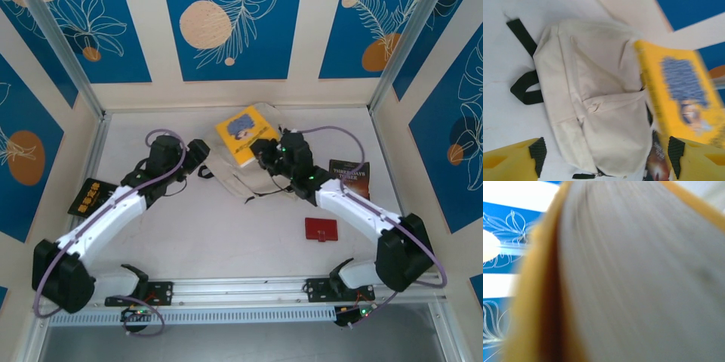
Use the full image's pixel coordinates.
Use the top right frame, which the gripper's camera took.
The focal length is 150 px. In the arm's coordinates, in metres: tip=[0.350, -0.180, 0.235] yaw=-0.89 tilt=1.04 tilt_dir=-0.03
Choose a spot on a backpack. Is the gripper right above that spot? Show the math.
Backpack: pixel (597, 98)
Where the gripper would land: (508, 134)
Offset right in the picture ≈ 0.148 m
Offset up in the picture ≈ 0.071 m
Picture right, in the arm's axes = (cos(yaw), sin(yaw)) = (cos(-0.89), sin(-0.89)) = (0.629, -0.777)
Picture up, in the arm's axes = (-sin(yaw), cos(yaw)) = (0.777, 0.629)
Move = offset right · picture right + offset up · picture up = 0.148 · (0.629, -0.777) + 0.071 · (0.777, 0.629) = (0.148, -0.070) m
Goal = tip + move = (0.350, -0.180) + (0.148, -0.070) = (0.498, -0.250) m
Length of the move = √(0.148² + (-0.070)²) = 0.164 m
Lined up (within 0.02 m)? 0.164 ≥ 0.02, so no
